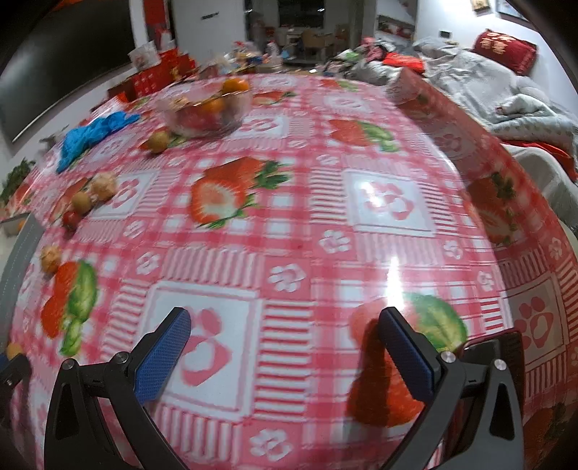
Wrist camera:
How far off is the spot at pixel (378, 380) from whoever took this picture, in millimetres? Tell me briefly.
92 millimeters from the camera.
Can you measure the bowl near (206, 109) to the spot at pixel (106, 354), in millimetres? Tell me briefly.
roughly 242 millimeters
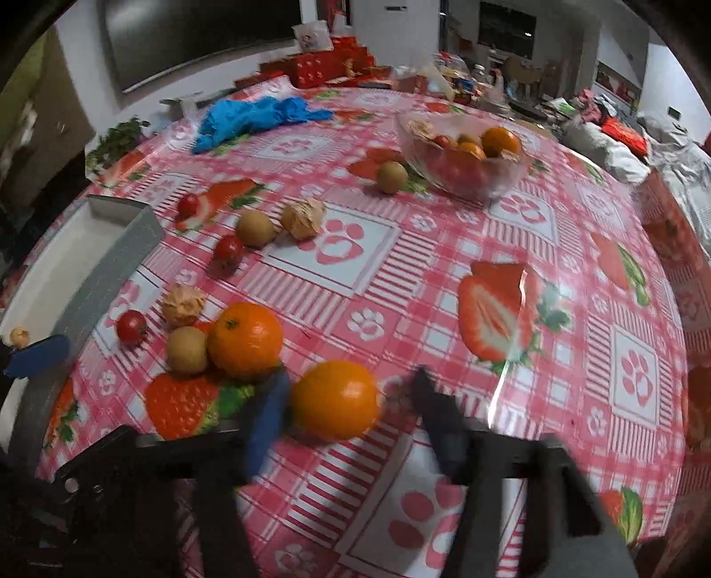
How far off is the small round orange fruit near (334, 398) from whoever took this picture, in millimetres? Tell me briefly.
94 millimeters from the camera.
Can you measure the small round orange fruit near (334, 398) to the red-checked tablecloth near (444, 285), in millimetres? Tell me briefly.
roughly 100 millimeters
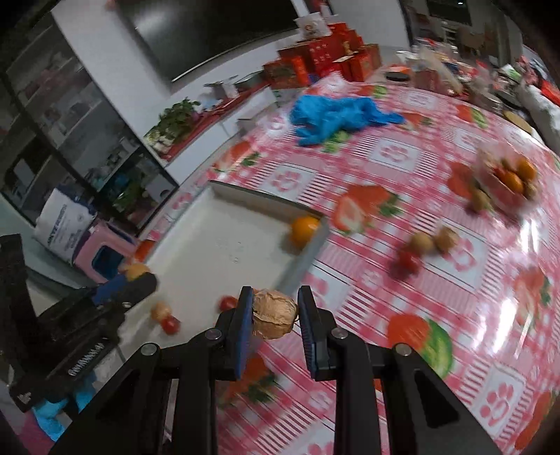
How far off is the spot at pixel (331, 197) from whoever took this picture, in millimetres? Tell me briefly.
271 millimeters from the camera.
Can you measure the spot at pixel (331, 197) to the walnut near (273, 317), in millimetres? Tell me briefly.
roughly 202 millimeters
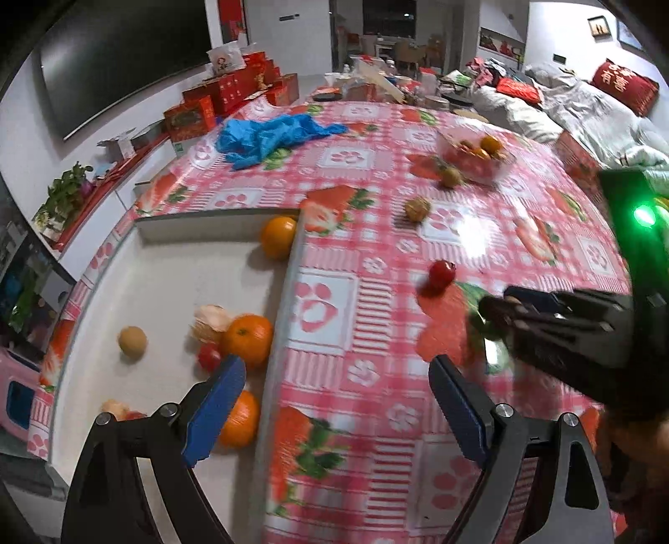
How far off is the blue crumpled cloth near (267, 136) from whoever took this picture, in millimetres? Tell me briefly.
344 millimeters from the camera.
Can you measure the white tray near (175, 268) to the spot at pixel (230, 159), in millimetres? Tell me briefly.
roughly 225 millimeters
